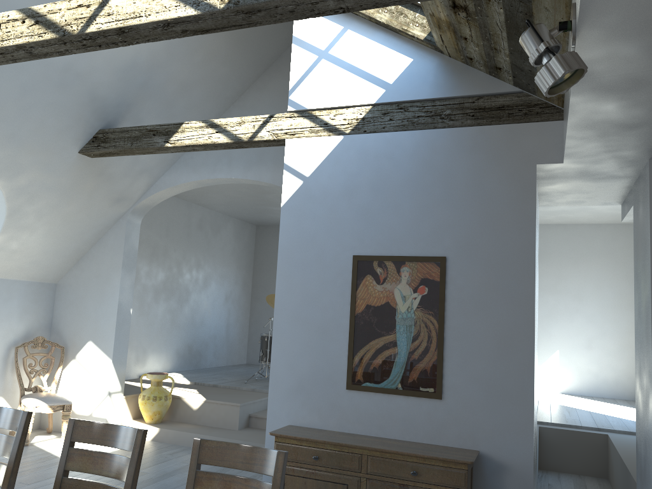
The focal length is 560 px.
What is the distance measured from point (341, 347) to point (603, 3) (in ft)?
10.0

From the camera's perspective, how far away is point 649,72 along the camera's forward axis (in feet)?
8.42

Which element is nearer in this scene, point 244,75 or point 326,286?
point 326,286

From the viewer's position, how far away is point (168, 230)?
30.8 feet

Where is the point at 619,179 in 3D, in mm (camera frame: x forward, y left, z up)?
(4367, -2273, 505)

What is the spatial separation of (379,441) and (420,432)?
32 centimetres

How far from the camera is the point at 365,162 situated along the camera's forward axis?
4.59 meters

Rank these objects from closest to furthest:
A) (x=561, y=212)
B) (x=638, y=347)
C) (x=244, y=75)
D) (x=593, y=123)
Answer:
(x=593, y=123)
(x=638, y=347)
(x=244, y=75)
(x=561, y=212)

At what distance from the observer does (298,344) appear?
4575 mm

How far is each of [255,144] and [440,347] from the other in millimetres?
2437

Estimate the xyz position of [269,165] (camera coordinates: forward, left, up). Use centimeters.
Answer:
(637, 64, 89)

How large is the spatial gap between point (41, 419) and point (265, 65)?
5.15 metres

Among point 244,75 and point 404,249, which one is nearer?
point 404,249

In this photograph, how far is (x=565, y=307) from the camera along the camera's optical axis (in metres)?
9.79

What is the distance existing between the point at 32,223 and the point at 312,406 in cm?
383

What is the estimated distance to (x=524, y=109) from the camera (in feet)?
13.8

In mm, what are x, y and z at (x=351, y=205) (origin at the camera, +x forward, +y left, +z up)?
(4579, -204, 312)

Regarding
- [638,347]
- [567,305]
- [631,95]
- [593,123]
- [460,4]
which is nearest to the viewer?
[631,95]

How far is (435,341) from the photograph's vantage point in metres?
4.18

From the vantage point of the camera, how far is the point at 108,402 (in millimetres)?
6729

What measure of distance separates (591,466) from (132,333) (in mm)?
6436

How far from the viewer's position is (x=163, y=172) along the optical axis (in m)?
6.86

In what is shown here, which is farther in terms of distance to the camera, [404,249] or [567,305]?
[567,305]
